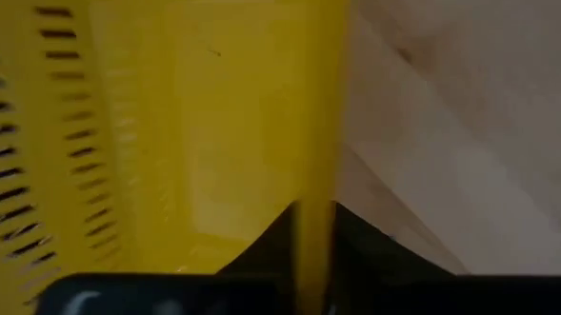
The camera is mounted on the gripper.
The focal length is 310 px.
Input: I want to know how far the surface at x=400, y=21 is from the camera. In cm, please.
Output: 13.2 centimetres, roughly.
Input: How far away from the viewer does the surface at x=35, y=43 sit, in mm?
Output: 137 millimetres or so.
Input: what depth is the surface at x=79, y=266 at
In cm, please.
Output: It's about 16.0 centimetres away.
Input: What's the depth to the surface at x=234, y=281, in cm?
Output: Somewhere near 3.5 centimetres.
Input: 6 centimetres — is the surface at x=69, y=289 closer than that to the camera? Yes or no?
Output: yes
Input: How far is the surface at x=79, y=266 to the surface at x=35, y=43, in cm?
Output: My estimate is 10.8 centimetres.
